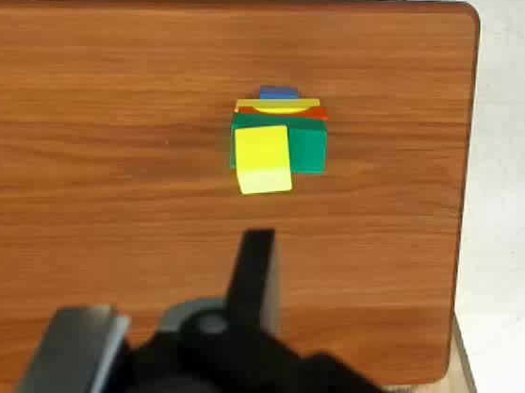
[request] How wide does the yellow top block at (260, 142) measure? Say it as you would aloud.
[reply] Twenty-eight millimetres
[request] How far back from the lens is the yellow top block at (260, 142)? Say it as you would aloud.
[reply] Three hundred seventy-four millimetres
